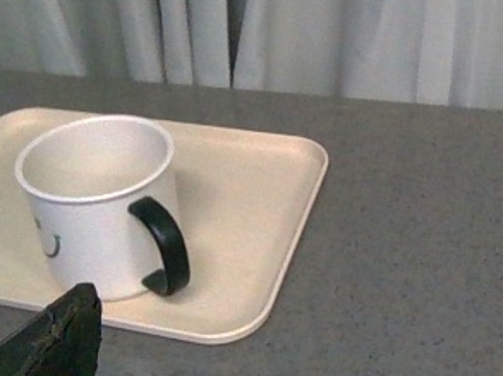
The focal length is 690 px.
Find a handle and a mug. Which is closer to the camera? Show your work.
Handle: pixel (169, 278), depth ≈ 39.8 cm
Mug: pixel (96, 179), depth ≈ 46.1 cm
Comparison: 39.8 < 46.1
Answer: handle
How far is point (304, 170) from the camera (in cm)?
55.8
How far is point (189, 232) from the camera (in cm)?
49.0
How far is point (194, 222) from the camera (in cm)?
50.0
